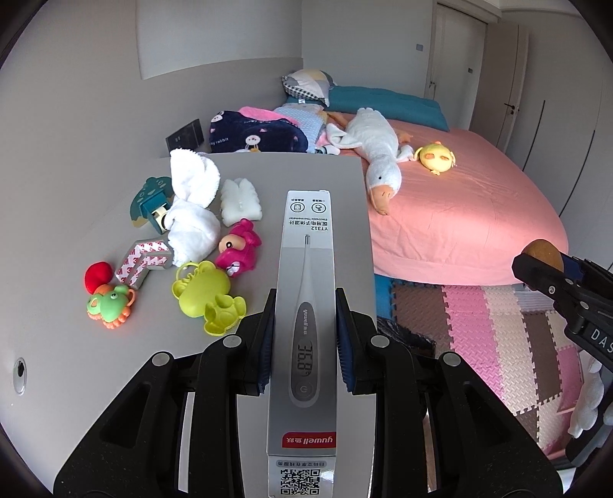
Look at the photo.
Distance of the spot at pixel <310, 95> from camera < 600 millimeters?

no

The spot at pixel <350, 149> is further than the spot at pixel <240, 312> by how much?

That's about 917 millimeters.

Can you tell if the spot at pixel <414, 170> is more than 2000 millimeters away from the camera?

no

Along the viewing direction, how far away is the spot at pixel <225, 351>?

I'd say 71 millimeters.

